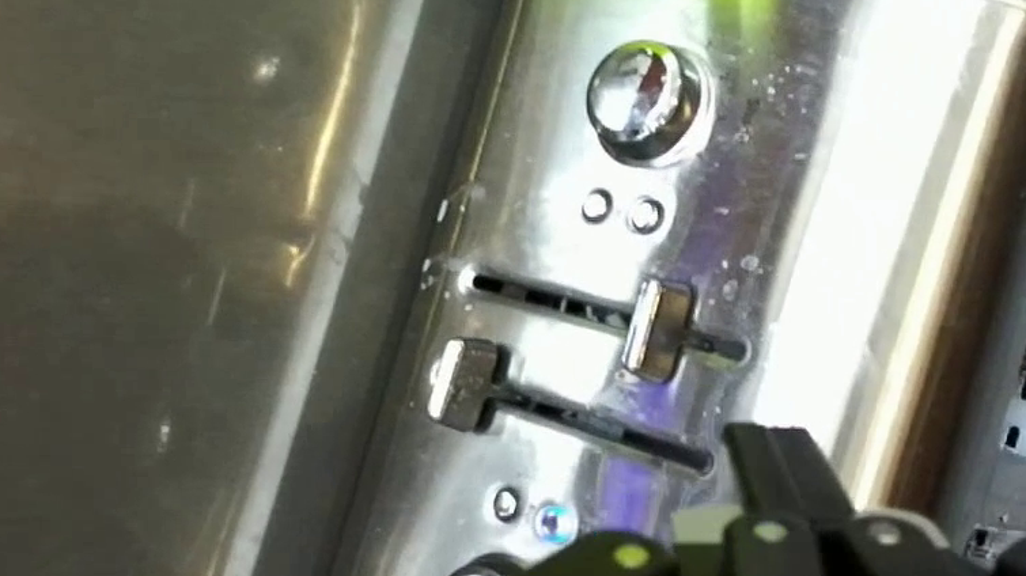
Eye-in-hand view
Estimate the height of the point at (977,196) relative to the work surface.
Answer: It's 198 mm up.
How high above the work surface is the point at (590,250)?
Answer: It's 102 mm up.
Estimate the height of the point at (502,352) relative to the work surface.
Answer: It's 80 mm up.
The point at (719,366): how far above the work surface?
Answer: It's 153 mm up.
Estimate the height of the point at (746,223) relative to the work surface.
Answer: It's 147 mm up.
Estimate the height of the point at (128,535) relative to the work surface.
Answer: Its height is 0 mm.
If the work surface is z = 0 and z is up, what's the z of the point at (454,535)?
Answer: Its height is 81 mm.
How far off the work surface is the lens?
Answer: The camera is at 312 mm.
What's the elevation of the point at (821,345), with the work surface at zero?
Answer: It's 176 mm up.
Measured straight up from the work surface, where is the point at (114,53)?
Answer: Its height is 0 mm.
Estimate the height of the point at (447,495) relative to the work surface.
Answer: Its height is 75 mm.
